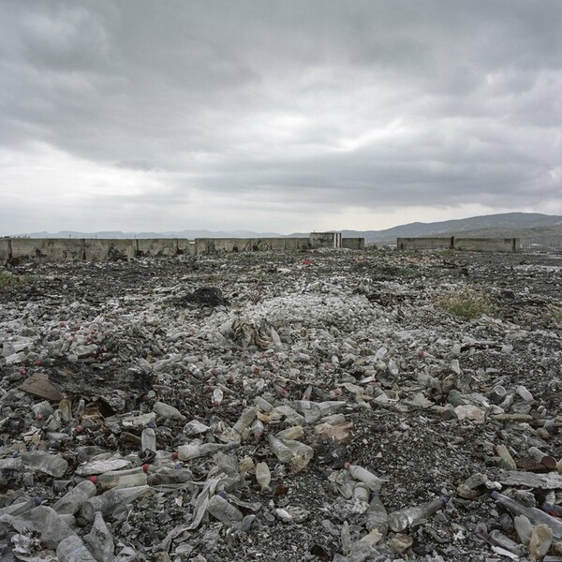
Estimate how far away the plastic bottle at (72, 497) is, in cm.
222.3
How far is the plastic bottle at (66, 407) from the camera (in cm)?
316.3
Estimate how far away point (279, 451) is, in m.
2.836
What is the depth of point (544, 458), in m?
2.766
